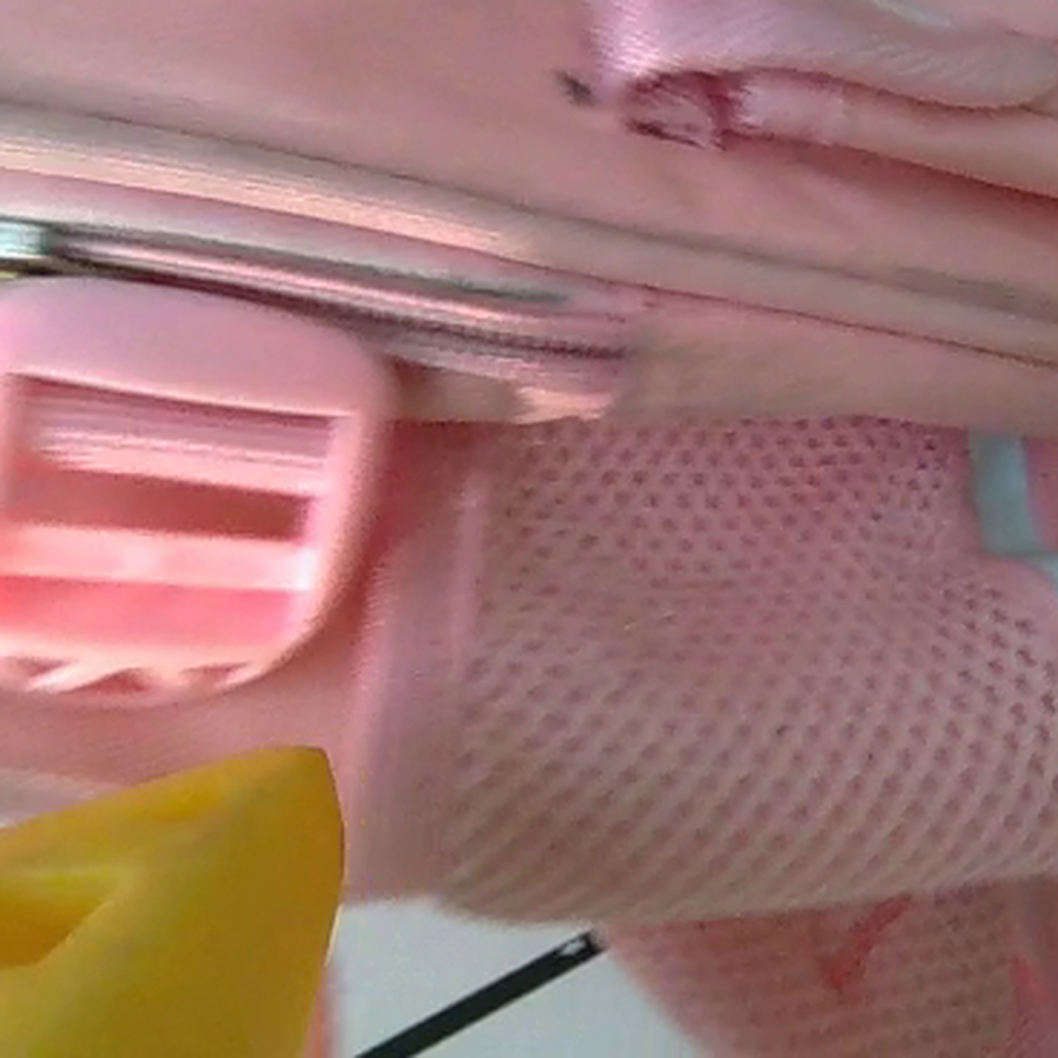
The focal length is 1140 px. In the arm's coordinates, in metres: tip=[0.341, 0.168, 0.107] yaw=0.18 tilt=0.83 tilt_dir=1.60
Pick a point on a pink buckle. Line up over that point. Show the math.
Pink buckle: at (139, 500)
Spot straight below the gripper: (669, 799)
Offset right in the picture ~ -0.048 m
Offset up in the picture ~ 0.024 m
Picture right, in the arm's axes = (cos(yaw), sin(yaw)) = (cos(0.18), sin(0.18)) = (0.984, 0.179)
Picture up, in the arm's axes = (-sin(yaw), cos(yaw)) = (-0.179, 0.984)
Move = offset right * picture right + offset up * picture up = -0.048 * (0.984, 0.179) + 0.024 * (-0.179, 0.984) = (-0.052, 0.015) m
Goal = tip + move = (0.341, 0.168) + (-0.052, 0.015) = (0.289, 0.183) m
Length of the move = sqrt((-0.052)**2 + 0.015**2) = 0.054 m
Lined up before moving (within 0.02 m)? 0.054 >= 0.02, so no
